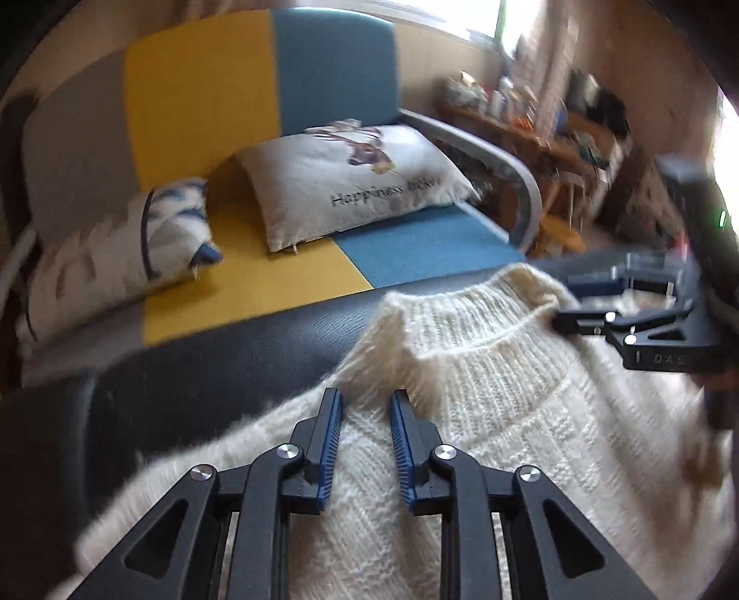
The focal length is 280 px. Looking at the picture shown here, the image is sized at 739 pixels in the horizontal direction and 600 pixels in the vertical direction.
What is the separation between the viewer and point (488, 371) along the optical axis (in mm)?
134

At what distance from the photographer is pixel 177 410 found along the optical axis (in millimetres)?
119

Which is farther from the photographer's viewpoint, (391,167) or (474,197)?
(474,197)

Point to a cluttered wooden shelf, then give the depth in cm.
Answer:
(545, 125), 99.6 cm

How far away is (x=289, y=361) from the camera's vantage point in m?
0.143

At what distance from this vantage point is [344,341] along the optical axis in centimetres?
15.4

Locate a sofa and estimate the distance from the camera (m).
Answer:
[259, 93], 0.487 m

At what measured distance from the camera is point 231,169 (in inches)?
22.90

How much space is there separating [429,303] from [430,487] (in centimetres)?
11.1

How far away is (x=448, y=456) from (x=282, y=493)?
0.161ft

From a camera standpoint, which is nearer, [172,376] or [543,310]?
[172,376]

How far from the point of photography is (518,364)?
13.8cm

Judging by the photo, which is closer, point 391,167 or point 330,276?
point 330,276

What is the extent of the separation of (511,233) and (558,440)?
0.586 metres

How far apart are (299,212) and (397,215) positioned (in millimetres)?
218

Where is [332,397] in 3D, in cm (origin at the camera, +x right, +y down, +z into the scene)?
(-1.3, 3.1, 11.2)

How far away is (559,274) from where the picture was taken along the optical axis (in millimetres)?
223

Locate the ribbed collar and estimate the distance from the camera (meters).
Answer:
[462, 319], 0.159 meters

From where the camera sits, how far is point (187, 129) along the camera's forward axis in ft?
1.501

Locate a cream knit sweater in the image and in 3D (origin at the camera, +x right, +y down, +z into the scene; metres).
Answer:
[517,416], at (0.077, 0.047, 0.121)

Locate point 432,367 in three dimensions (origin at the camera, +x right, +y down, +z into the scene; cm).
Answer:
(3.1, 2.1, 12.5)
